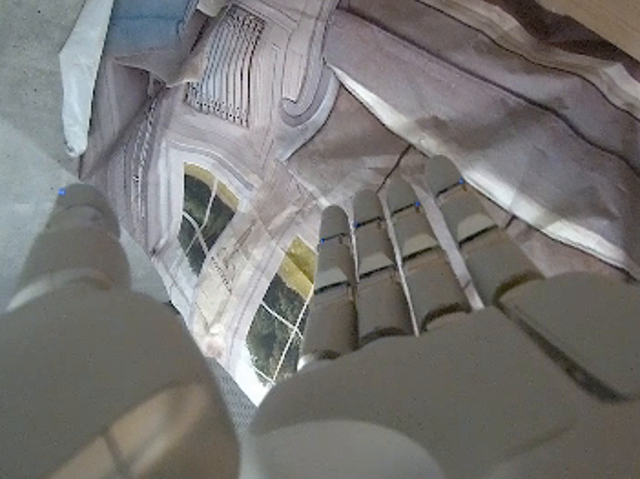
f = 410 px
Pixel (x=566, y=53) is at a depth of 481 millimetres.
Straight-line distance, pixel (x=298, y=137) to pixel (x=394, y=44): 219 millimetres.
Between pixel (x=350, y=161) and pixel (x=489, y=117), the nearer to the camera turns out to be pixel (x=489, y=117).
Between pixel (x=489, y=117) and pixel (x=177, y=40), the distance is 667 millimetres.
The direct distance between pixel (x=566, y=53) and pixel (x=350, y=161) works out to 309 millimetres.
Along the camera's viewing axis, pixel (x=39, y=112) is 968 millimetres out.
